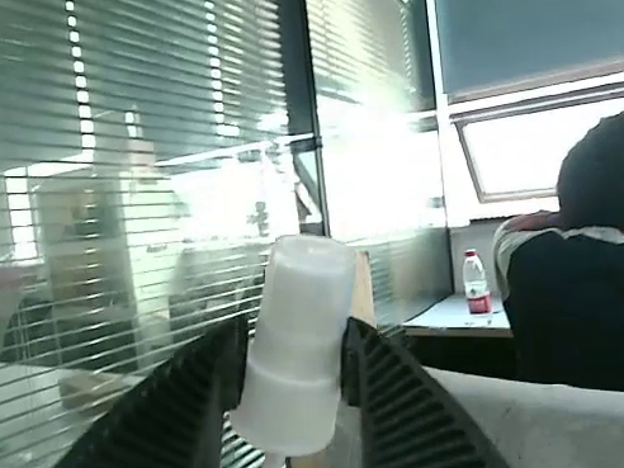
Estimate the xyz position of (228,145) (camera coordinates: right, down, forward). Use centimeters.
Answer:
(-15.8, -16.9, 109.7)

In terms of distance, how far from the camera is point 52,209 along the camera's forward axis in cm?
79.7

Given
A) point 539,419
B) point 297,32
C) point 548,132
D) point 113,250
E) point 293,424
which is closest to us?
point 293,424

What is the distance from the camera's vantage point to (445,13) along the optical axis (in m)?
2.07

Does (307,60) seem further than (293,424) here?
Yes

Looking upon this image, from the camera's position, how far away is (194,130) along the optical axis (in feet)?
3.37

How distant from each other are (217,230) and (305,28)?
560 mm

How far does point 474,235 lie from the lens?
82.29 inches

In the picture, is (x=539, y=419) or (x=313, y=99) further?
(x=313, y=99)

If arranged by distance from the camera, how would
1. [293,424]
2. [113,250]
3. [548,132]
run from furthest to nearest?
[548,132]
[113,250]
[293,424]

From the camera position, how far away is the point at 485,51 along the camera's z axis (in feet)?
6.61

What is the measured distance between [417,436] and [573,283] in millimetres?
839

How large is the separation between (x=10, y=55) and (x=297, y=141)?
0.64 metres

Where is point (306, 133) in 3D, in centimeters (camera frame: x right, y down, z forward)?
(-1.3, -22.9, 131.4)

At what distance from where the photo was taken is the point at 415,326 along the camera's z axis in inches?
67.68

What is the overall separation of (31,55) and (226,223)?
1.413 feet

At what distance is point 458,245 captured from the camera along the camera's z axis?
213.1 cm

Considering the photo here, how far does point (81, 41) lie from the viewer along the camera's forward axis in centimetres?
84.8

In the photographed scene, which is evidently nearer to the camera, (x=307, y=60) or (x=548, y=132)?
(x=307, y=60)

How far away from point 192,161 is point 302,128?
0.36m

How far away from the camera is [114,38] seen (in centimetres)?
89.8

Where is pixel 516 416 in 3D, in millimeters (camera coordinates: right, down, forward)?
(177, 158, 492)

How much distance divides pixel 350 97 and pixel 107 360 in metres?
0.93
